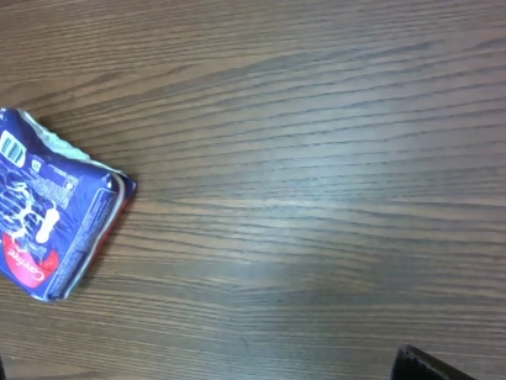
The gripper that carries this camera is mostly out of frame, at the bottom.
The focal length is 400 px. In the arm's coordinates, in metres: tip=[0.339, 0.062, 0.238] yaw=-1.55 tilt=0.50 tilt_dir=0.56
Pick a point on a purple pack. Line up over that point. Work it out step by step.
Purple pack: at (35, 215)
Going straight down, the gripper lands at: (275, 260)
Gap right in the picture: about -0.193 m
Gap up in the picture: about 0.036 m
Picture right, in the arm's axes = (cos(yaw), sin(yaw)) = (cos(-1.55), sin(-1.55)) = (0.021, -1.000)
Picture up, in the arm's axes = (-sin(yaw), cos(yaw)) = (1.000, 0.021)
Move = gap right * picture right + gap up * picture up = -0.193 * (0.021, -1.000) + 0.036 * (1.000, 0.021) = (0.032, 0.194) m
Goal = tip + move = (0.339, 0.062) + (0.032, 0.194) = (0.371, 0.256) m
Distance to move = sqrt(0.032^2 + 0.194^2) = 0.197 m
Lined up before moving (within 0.02 m)? 0.197 >= 0.02, so no
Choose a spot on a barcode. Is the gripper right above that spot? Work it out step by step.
Barcode: at (10, 147)
Going straight down, the gripper lands at: (275, 260)
Gap right in the picture: about -0.217 m
Gap up in the picture: about 0.094 m
Picture right, in the arm's axes = (cos(yaw), sin(yaw)) = (cos(-1.55), sin(-1.55)) = (0.021, -1.000)
Picture up, in the arm's axes = (-sin(yaw), cos(yaw)) = (1.000, 0.021)
Move = gap right * picture right + gap up * picture up = -0.217 * (0.021, -1.000) + 0.094 * (1.000, 0.021) = (0.089, 0.219) m
Goal = tip + move = (0.339, 0.062) + (0.089, 0.219) = (0.428, 0.281) m
Distance to move = sqrt(0.089^2 + 0.219^2) = 0.236 m
Lined up (within 0.02 m)? 0.236 >= 0.02, so no
